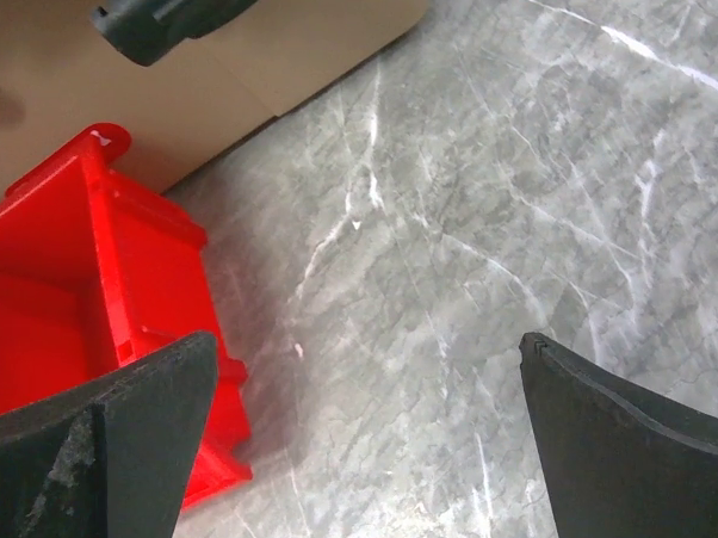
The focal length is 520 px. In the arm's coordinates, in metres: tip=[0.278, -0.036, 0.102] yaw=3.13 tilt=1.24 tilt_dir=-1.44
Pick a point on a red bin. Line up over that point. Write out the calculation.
Red bin: at (72, 279)
Going straight down, the gripper lands at: (456, 383)
Error right in the image ≈ -0.242 m
Error up in the image ≈ 0.074 m
Image right, in the arm's axes = (cos(yaw), sin(yaw)) = (cos(3.13), sin(3.13)) = (-1.000, 0.012)
Image up, in the arm's axes = (-sin(yaw), cos(yaw)) = (-0.012, -1.000)
Move = error right * image right + error up * image up = -0.242 * (-1.000, 0.012) + 0.074 * (-0.012, -1.000) = (0.241, -0.077) m
Target = tip + move = (0.278, -0.036) + (0.241, -0.077) = (0.519, -0.113) m
Length of the move = sqrt(0.241^2 + (-0.077)^2) = 0.253 m
Lined up already (within 0.02 m)? 0.253 >= 0.02, so no
